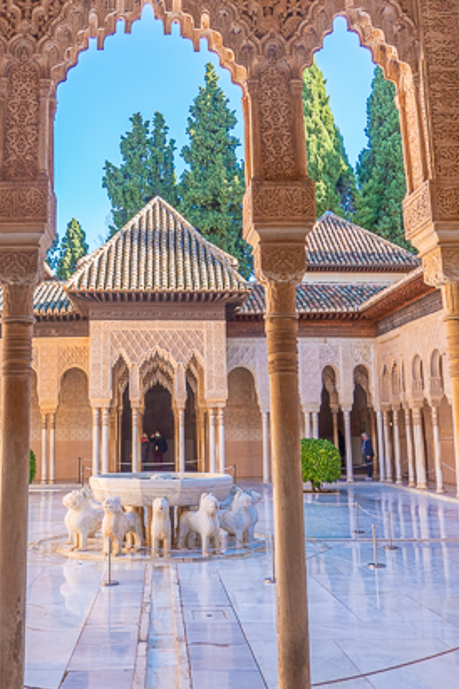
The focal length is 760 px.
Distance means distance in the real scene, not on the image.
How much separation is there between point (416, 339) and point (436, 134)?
16.6 meters

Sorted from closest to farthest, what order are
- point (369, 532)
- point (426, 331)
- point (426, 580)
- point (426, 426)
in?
point (426, 580), point (369, 532), point (426, 331), point (426, 426)

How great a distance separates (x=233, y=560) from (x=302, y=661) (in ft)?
21.7

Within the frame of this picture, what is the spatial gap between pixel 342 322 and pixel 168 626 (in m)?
17.4

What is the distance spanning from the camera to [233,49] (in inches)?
161

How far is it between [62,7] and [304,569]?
3.15 m

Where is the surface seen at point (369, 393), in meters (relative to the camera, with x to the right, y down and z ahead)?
(4.27, 1.45, 24.18)

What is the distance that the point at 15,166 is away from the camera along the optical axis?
3.90 metres

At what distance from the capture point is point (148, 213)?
23743mm

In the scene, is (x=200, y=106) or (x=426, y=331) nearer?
(x=426, y=331)

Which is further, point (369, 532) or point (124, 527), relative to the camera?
point (369, 532)

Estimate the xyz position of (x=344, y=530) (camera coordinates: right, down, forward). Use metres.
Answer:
(1.84, 3.01, 12.93)

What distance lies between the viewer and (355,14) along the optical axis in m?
4.26

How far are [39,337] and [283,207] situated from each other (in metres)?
19.0

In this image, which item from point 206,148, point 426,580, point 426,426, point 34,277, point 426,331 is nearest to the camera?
point 34,277

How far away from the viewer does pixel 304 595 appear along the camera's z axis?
12.4 feet

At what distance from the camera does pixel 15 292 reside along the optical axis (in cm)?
391

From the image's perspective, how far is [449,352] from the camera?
409cm

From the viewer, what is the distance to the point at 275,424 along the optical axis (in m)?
3.91

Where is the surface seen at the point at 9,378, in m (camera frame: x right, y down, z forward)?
(-1.13, 0.17, 3.85)

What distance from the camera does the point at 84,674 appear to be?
18.2ft

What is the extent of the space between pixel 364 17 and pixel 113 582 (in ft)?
22.0

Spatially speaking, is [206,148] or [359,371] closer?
[359,371]
